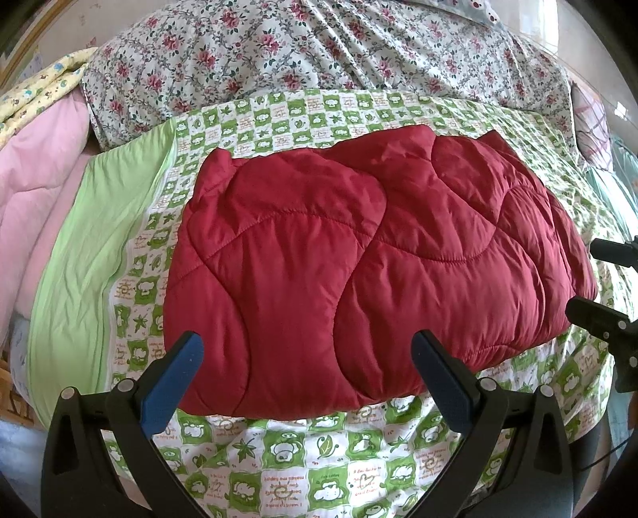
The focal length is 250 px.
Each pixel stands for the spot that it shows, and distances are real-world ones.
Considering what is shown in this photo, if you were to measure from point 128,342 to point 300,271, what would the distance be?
0.265m

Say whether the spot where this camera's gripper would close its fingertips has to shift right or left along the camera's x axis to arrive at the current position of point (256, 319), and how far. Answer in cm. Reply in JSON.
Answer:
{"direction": "left", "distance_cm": 3.6}

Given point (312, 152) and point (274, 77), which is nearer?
point (312, 152)

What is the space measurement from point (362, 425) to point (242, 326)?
0.164 meters

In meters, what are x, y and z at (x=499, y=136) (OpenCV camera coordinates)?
(0.307, -0.199, 0.264)

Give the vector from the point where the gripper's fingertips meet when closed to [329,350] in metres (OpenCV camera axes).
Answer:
(0.015, 0.026, 0.029)

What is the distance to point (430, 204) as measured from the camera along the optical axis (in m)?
0.195

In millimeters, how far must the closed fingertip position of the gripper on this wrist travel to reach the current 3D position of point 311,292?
46

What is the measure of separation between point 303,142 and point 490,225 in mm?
388

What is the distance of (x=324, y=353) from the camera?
0.159m

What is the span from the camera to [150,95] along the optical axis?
0.411 m

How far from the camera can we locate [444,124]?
1.456 feet

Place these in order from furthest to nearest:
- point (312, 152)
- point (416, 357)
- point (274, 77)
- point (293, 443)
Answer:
1. point (274, 77)
2. point (312, 152)
3. point (293, 443)
4. point (416, 357)

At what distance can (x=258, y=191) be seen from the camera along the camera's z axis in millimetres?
237

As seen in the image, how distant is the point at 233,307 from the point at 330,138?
40.9cm

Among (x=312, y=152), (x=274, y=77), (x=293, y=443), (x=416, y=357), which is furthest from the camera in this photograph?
(x=274, y=77)

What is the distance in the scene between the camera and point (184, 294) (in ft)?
0.622

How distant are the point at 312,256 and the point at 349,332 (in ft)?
0.209

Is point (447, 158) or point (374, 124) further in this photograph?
point (374, 124)

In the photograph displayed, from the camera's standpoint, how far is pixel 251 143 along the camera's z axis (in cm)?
46.9

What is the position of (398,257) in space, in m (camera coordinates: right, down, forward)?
(0.069, -0.003, 0.177)

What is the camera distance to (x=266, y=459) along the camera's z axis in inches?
6.71

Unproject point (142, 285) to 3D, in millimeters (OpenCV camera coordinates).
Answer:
(-236, 35, 294)

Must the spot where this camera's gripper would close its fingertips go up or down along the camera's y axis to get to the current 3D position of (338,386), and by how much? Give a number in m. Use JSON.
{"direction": "down", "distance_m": 0.052}

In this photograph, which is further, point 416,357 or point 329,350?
point 329,350

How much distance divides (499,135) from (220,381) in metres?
0.485

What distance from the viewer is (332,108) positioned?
48.5 centimetres
